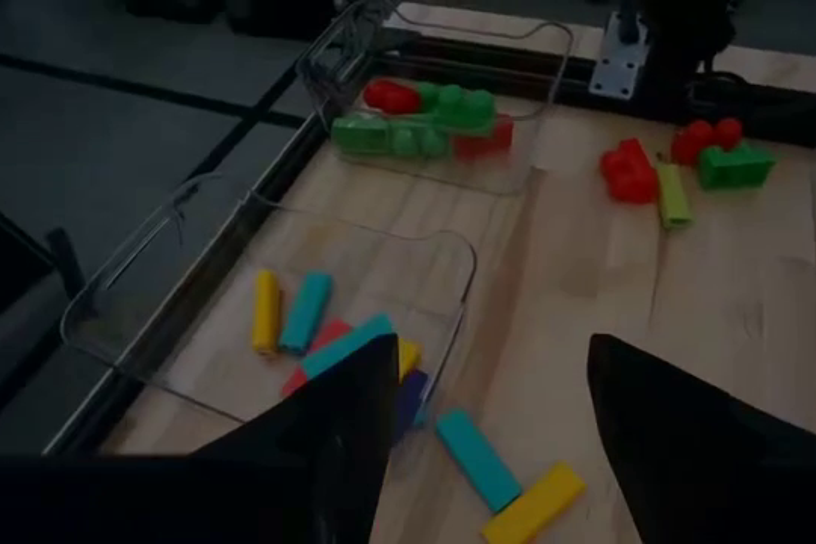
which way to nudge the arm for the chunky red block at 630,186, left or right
Right, judging by the image.

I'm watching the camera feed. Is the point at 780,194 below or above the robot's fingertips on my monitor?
The point at 780,194 appears above the robot's fingertips in the frame.

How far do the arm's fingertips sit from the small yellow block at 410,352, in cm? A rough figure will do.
Around 29cm, I'd say.

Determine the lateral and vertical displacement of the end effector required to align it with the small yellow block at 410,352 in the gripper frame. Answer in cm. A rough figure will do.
Move 5cm left and 14cm down.

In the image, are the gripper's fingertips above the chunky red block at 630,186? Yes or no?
No.

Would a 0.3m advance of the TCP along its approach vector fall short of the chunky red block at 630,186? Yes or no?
Yes

